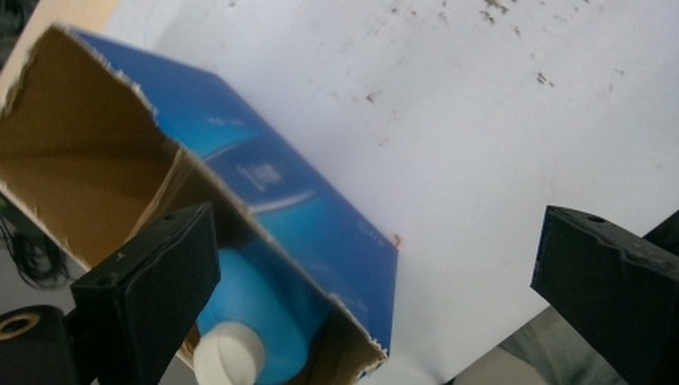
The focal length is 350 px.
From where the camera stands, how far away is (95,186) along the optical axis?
0.817 feet

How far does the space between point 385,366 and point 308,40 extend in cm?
33.5

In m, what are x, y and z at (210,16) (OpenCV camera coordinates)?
(-0.122, -0.166, 0.326)

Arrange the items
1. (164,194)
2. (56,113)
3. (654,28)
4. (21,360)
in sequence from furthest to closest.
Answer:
(654,28) → (56,113) → (164,194) → (21,360)

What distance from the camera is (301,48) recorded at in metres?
0.317

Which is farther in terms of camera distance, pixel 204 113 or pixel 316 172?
pixel 316 172

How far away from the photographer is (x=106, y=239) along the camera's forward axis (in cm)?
22.3

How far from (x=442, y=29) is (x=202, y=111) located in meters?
0.209

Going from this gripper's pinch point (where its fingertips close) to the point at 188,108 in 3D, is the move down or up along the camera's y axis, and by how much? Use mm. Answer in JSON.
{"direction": "up", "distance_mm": 61}

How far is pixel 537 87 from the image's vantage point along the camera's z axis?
0.292 meters

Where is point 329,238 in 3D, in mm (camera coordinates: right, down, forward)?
(-7, 31, 237)

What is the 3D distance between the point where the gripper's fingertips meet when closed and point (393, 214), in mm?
224

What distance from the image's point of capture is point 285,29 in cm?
31.6

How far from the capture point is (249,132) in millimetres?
273

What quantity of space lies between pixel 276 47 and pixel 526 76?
0.221 meters

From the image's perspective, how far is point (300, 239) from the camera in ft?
0.659

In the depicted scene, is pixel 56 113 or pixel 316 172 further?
pixel 316 172

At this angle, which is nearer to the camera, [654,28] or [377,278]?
[377,278]

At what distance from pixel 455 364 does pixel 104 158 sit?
0.377 m

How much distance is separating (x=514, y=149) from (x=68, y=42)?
333mm

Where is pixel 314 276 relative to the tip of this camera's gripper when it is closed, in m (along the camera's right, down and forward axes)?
(-0.023, 0.036, 0.069)

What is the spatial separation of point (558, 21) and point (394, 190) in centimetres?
19.2

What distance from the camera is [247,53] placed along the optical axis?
0.327 metres

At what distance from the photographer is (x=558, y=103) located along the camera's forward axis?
11.51 inches

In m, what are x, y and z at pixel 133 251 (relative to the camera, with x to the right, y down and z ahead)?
(-0.041, 0.012, 0.070)

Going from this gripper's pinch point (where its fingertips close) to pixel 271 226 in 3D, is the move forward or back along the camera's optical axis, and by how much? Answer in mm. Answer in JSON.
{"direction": "forward", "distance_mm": 72}

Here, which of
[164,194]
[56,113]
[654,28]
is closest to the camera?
[164,194]
